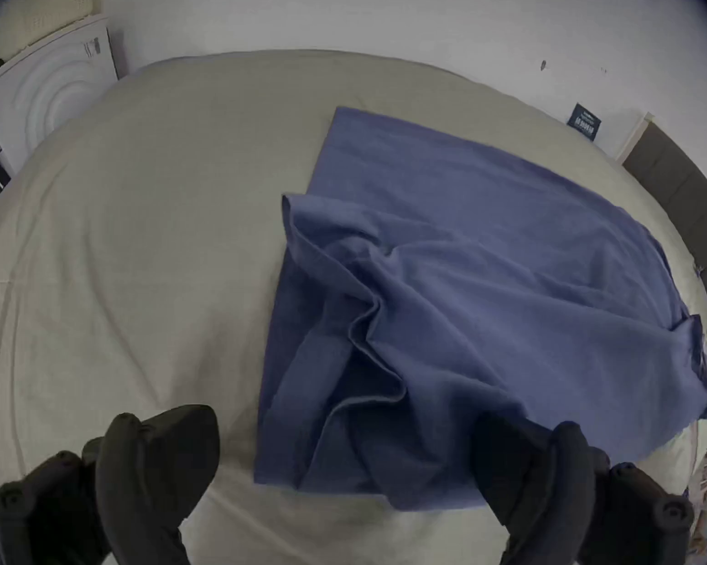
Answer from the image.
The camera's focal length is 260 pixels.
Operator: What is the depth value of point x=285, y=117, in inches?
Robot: 9.6 inches
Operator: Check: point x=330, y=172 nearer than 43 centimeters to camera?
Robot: yes
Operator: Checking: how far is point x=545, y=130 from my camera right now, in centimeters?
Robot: 46.0 centimeters
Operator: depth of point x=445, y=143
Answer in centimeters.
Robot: 23.2 centimeters
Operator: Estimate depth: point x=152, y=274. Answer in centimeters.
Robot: 12.9 centimeters
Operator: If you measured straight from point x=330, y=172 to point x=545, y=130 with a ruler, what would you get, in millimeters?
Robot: 642 millimeters
